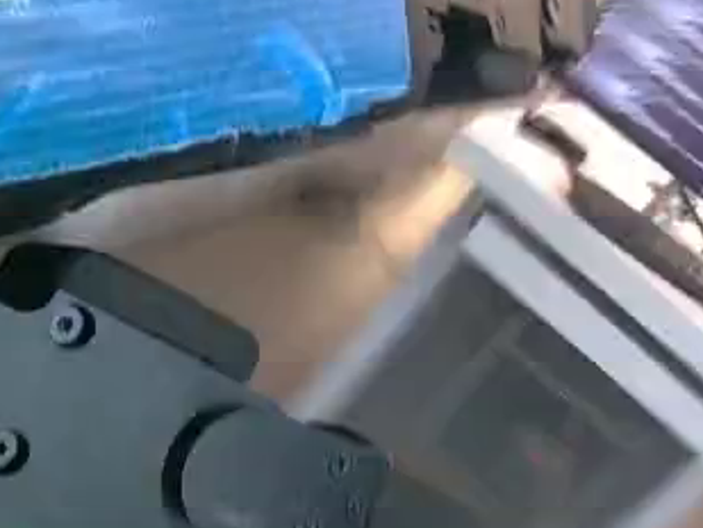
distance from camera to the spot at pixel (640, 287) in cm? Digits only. 118
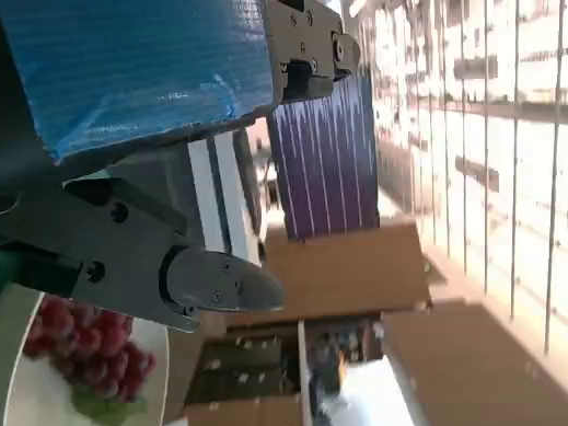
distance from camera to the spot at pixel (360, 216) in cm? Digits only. 161
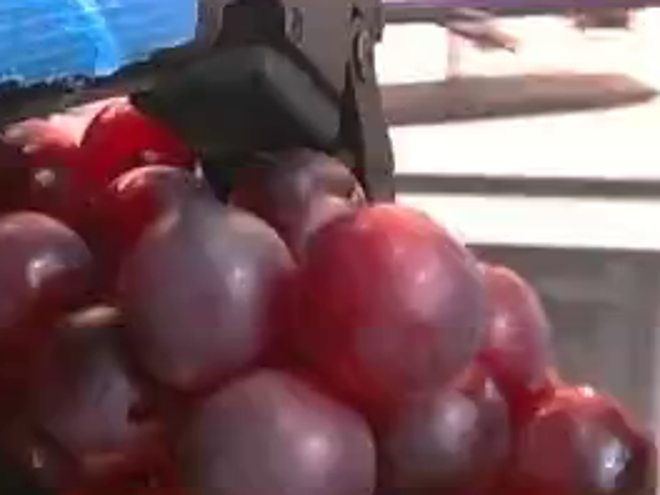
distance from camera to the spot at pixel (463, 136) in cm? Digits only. 122
